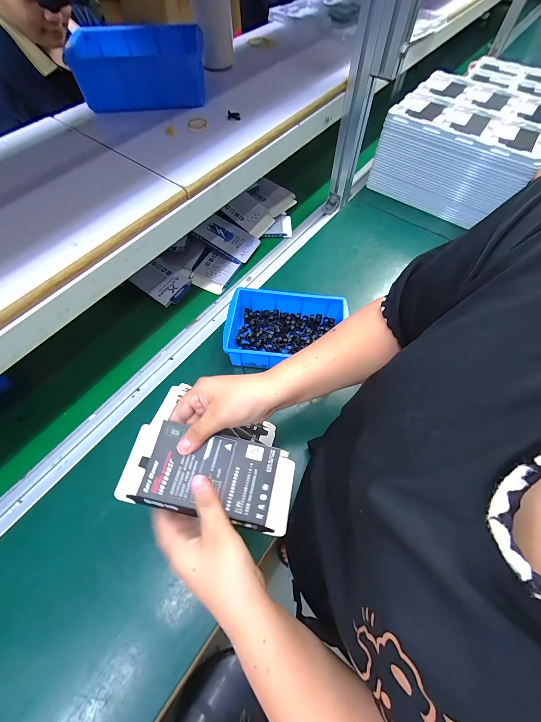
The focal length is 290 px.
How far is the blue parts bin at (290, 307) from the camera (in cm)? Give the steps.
Endpoints: (229, 303), (348, 315)
Physical span ≈ 21.0 cm
Span in the image = √((348 − 229)² + (315 − 303)²) = 120 px
Distance = focal length × physical span ÷ span in the image = 290 × 21.0 ÷ 120 = 50.8 cm
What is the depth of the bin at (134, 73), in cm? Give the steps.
Endpoints: (64, 61), (203, 55)
Physical span ≈ 22.1 cm
Span in the image = √((203 − 64)² + (61 − 55)²) = 139 px
Distance = focal length × physical span ÷ span in the image = 290 × 22.1 ÷ 139 = 46.1 cm
